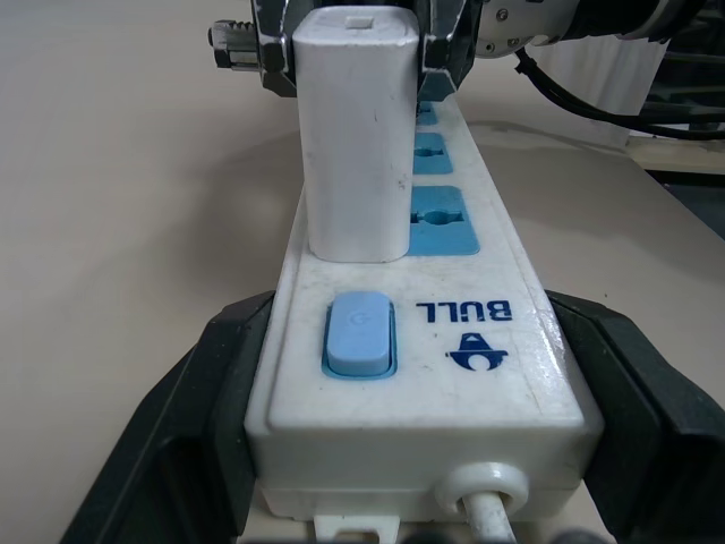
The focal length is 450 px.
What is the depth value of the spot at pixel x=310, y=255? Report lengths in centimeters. 10.2
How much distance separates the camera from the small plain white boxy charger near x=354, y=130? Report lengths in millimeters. 82
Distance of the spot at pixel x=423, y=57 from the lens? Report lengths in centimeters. 7.8
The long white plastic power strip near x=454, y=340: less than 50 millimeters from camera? No
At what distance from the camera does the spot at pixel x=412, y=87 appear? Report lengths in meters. 0.081
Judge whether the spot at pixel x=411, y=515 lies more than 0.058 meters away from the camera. Yes
